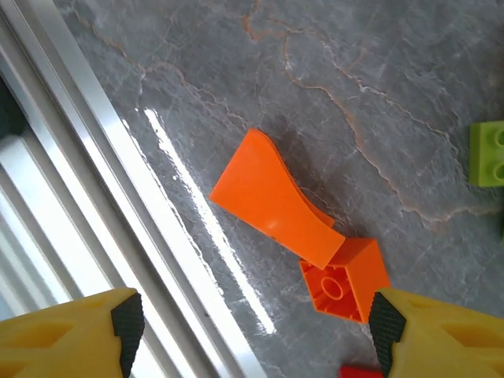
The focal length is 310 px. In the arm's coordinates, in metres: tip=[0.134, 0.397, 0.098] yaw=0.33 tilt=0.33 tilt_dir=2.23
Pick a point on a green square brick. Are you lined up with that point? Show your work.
Green square brick: pixel (487, 134)
Where the gripper would land: (272, 228)
Error right in the image: about 0.104 m
Error up in the image: about 0.052 m
Image right, in the arm's axes = (cos(yaw), sin(yaw)) = (cos(0.33), sin(0.33)) = (0.946, 0.324)
Image up, in the arm's axes = (-sin(yaw), cos(yaw)) = (-0.324, 0.946)
Move = error right * image right + error up * image up = 0.104 * (0.946, 0.324) + 0.052 * (-0.324, 0.946) = (0.082, 0.083) m
Target = tip + move = (0.134, 0.397) + (0.082, 0.083) = (0.216, 0.480) m
Distance to move = sqrt(0.082^2 + 0.083^2) = 0.117 m
Lined up (within 0.02 m)? 0.117 >= 0.02, so no
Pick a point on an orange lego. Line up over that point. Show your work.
Orange lego: pixel (342, 289)
Where the gripper would land: (272, 228)
Error right in the image: about 0.036 m
Error up in the image: about -0.023 m
Image right, in the arm's axes = (cos(yaw), sin(yaw)) = (cos(0.33), sin(0.33)) = (0.946, 0.324)
Image up, in the arm's axes = (-sin(yaw), cos(yaw)) = (-0.324, 0.946)
Move = error right * image right + error up * image up = 0.036 * (0.946, 0.324) + (-0.023) * (-0.324, 0.946) = (0.042, -0.010) m
Target = tip + move = (0.134, 0.397) + (0.042, -0.010) = (0.176, 0.387) m
Distance to move = sqrt(0.042^2 + (-0.010)^2) = 0.043 m
Lined up to begin with (within 0.02 m)? 0.043 >= 0.02, so no
